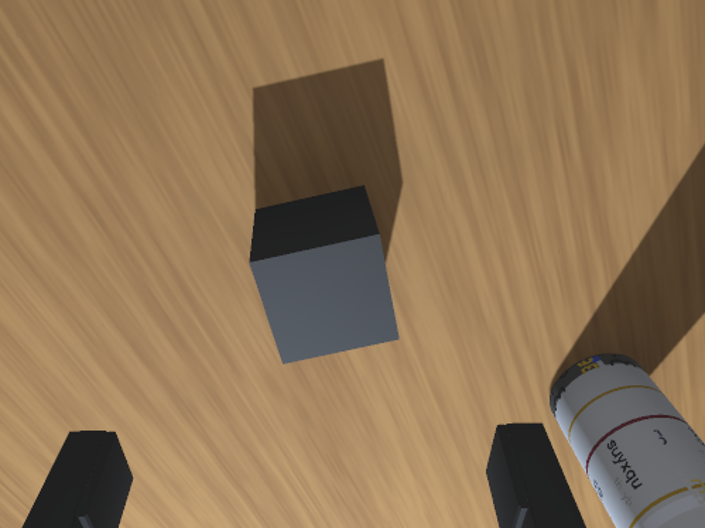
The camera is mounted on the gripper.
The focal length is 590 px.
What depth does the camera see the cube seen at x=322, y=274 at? 21.9 cm
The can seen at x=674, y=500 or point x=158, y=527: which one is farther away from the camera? point x=158, y=527
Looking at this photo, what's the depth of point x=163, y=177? 24.5 cm
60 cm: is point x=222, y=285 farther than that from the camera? no
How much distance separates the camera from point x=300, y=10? 22.0 cm
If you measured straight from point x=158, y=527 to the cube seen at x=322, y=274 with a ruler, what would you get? 22.9 cm
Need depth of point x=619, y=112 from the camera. 25.1 cm
